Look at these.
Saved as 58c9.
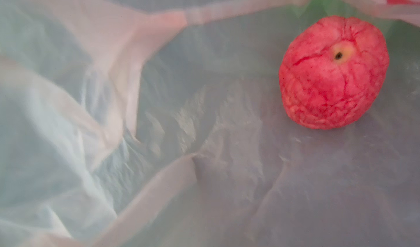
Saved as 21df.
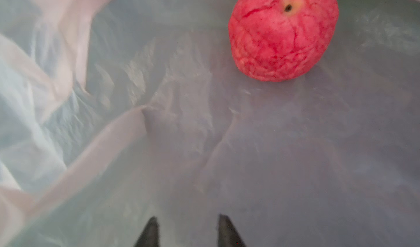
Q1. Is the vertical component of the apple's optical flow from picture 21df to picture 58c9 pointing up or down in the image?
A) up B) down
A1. B) down

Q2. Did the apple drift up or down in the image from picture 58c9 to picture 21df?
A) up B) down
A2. A) up

